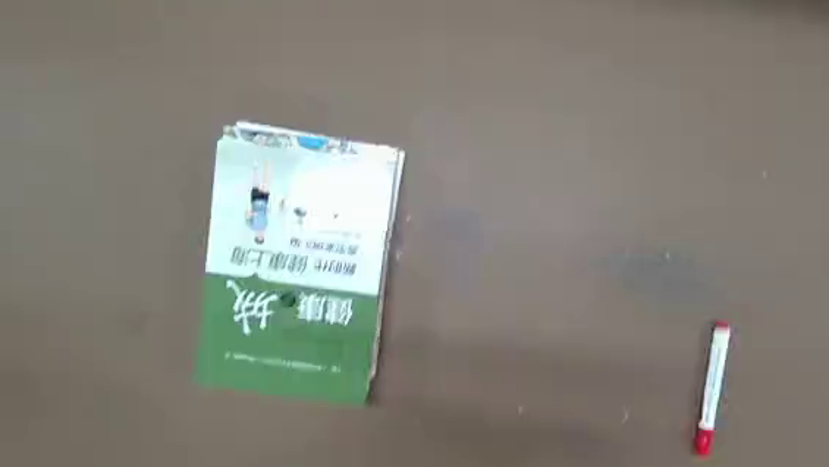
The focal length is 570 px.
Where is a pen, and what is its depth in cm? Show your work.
Pixel: (709, 388)
Edge pixels: (700, 456), (723, 322)
Apparent size = √((723 − 700)² + (456 − 322)²) = 136 px
Actual size ≈ 14.5 cm
Depth = focal length × actual size ÷ apparent size = 570 × 14.5 ÷ 136 = 60.8 cm
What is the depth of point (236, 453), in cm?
61.6
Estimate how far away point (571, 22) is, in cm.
56.6
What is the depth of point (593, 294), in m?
0.593
